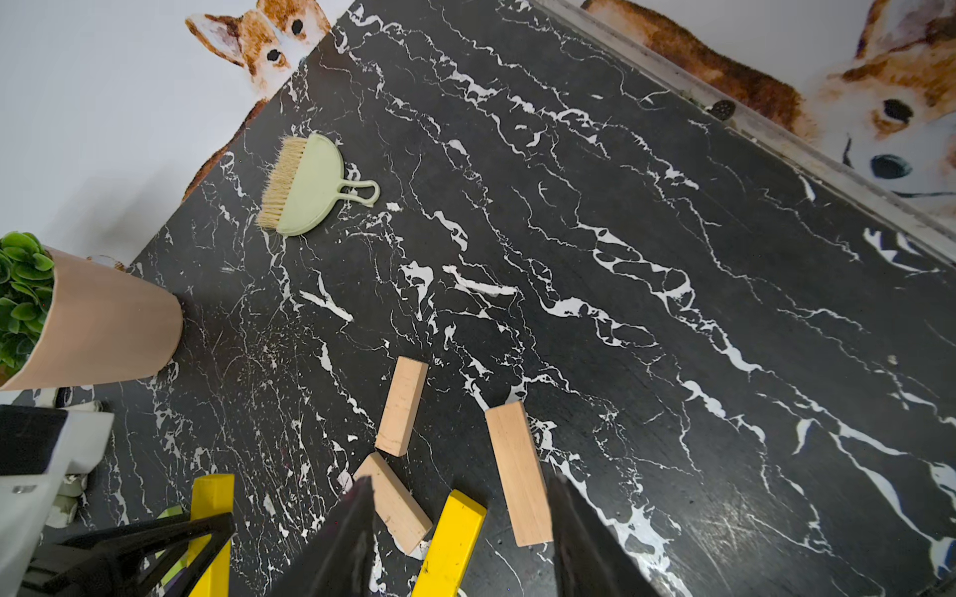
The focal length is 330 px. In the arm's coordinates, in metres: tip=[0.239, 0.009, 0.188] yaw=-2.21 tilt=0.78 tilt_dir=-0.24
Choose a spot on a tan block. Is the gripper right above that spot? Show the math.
Tan block: at (517, 475)
Spot straight below the gripper: (548, 429)
Offset right in the image ≈ -0.022 m
Offset up in the image ≈ -0.030 m
Image right, in the arm's axes = (cos(yaw), sin(yaw)) = (cos(-2.21), sin(-2.21)) = (-0.597, -0.803)
Image up, in the arm's axes = (-sin(yaw), cos(yaw)) = (0.803, -0.597)
Move = offset right * image right + offset up * image up = -0.022 * (-0.597, -0.803) + (-0.030) * (0.803, -0.597) = (-0.011, 0.036) m
New position = tip + move = (0.239, 0.009) + (-0.011, 0.036) = (0.228, 0.045) m
Length of the move = sqrt((-0.011)^2 + 0.036^2) = 0.038 m
Lined up (within 0.02 m)? 0.038 >= 0.02, so no
